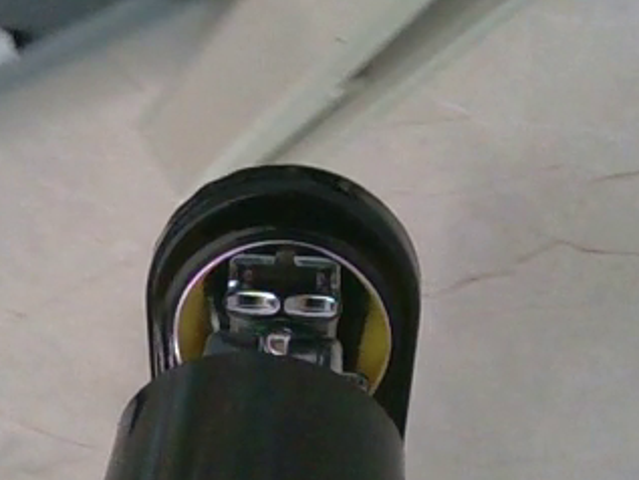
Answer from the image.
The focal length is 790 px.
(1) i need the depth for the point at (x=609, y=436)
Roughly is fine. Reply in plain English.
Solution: 195 mm from the camera.
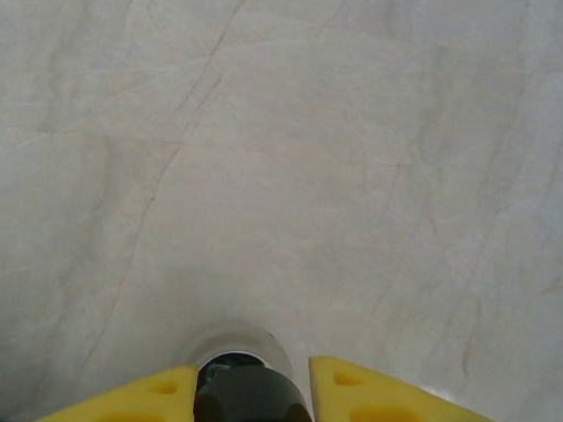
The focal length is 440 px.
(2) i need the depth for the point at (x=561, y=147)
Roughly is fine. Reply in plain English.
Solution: 190 mm from the camera.
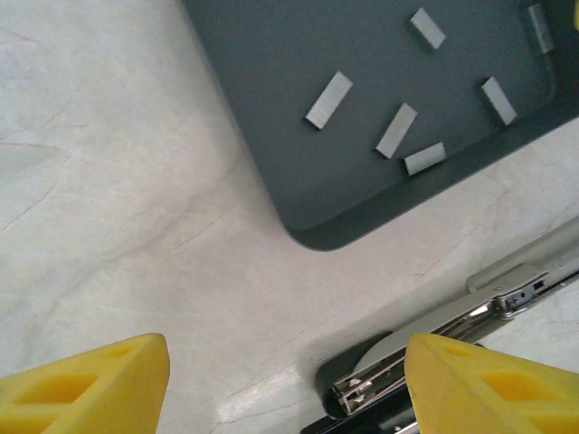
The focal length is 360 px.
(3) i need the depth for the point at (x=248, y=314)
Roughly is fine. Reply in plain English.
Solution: 217 mm from the camera.
